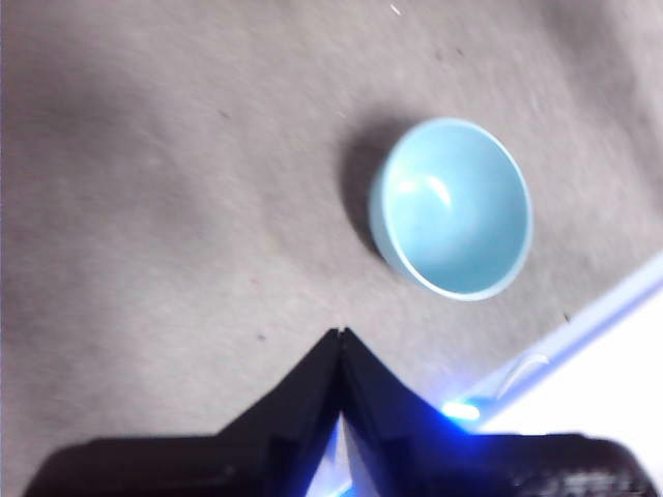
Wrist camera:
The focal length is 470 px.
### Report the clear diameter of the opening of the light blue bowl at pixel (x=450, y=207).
0.113 meters.

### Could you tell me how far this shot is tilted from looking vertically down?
25°.

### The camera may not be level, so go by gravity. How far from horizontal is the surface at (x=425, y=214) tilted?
8°.

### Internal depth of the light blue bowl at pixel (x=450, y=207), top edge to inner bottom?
0.050 meters.

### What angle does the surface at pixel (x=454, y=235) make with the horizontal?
31°.

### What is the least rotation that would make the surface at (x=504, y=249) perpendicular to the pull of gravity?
65°.

